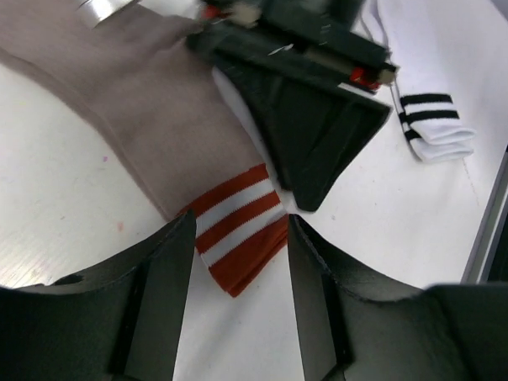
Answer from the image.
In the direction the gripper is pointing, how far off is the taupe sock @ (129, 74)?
10.5 centimeters
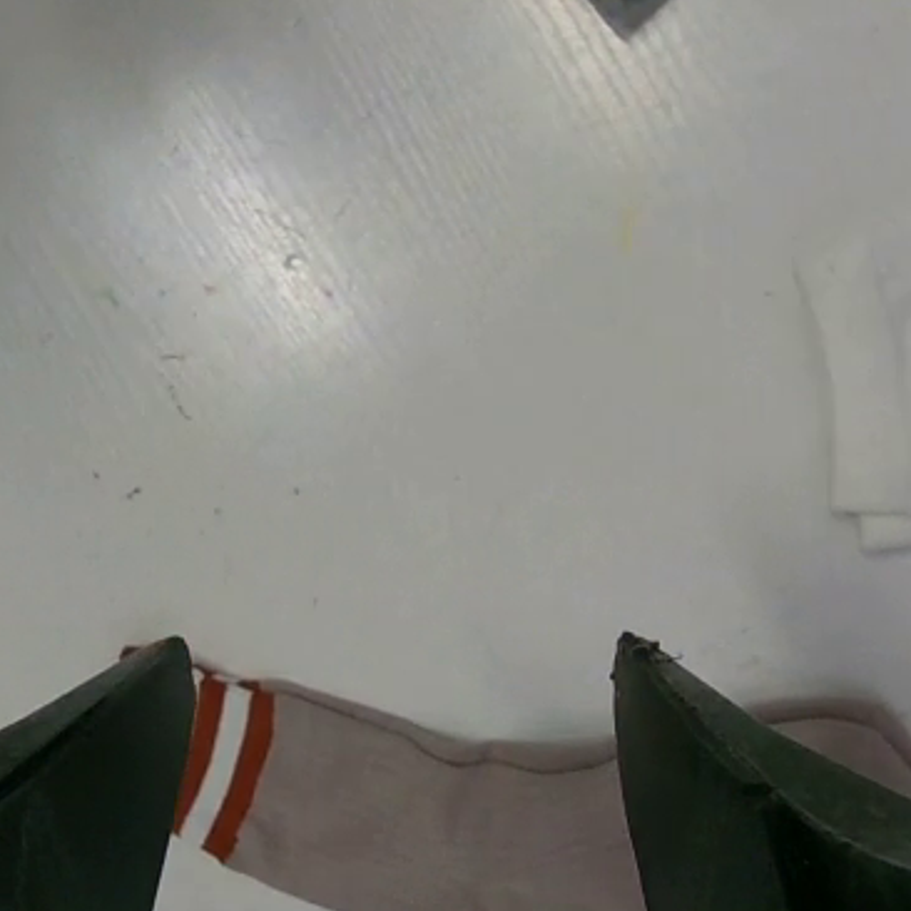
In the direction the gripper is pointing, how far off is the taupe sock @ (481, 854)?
5.2 centimeters
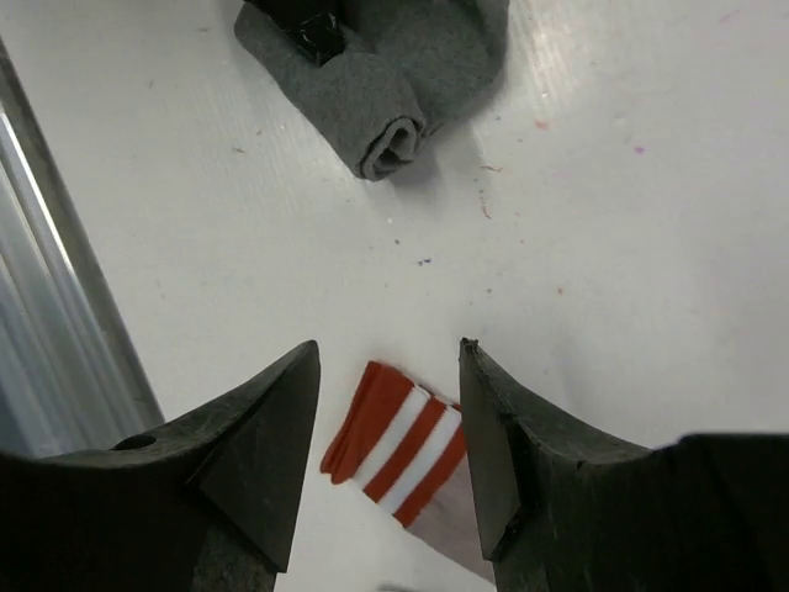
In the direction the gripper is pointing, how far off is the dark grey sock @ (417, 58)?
13.1 centimeters
